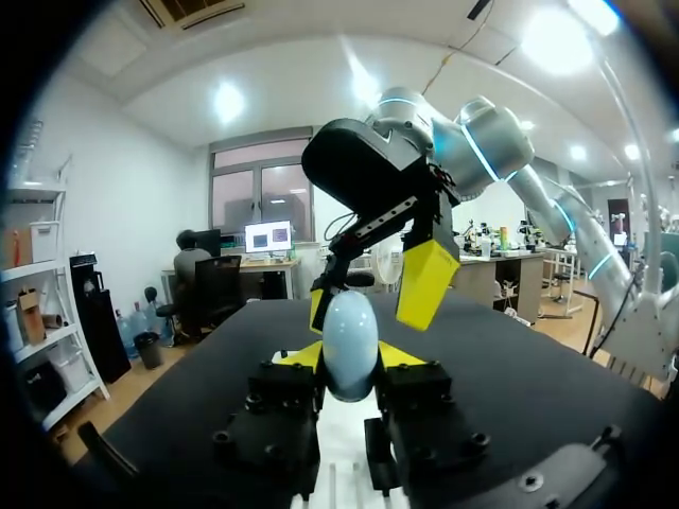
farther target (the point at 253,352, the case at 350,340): point at 253,352
